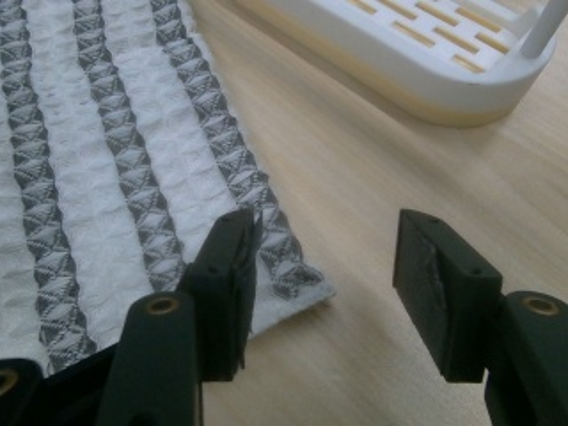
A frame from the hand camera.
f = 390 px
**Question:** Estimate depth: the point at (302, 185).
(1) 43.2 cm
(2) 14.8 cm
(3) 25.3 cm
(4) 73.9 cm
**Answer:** (2)

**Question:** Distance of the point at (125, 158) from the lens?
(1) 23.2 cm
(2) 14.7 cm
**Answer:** (2)

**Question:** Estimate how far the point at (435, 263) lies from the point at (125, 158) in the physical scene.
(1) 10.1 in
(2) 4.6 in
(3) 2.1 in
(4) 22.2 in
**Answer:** (2)

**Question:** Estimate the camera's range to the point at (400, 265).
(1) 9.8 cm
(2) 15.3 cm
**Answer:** (1)

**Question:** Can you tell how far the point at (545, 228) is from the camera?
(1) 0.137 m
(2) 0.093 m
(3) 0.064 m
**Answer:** (1)

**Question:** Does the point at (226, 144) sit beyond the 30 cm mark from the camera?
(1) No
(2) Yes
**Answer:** (1)

